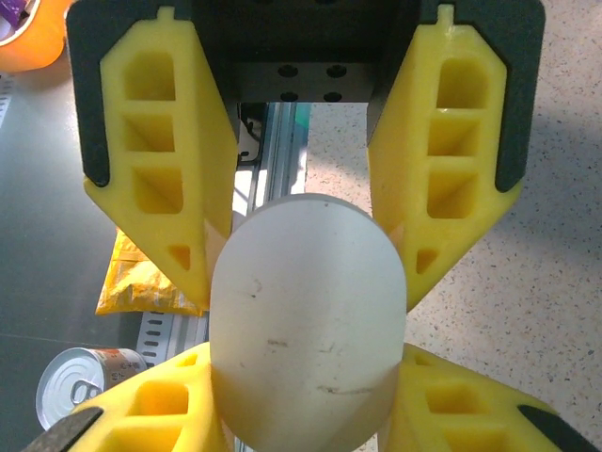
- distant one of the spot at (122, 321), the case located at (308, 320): The spot at (122, 321).
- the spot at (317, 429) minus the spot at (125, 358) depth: -0.294 m.
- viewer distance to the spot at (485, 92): 0.077 m.
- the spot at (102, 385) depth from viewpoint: 0.325 m.
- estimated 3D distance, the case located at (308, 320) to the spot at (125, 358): 0.366 m.
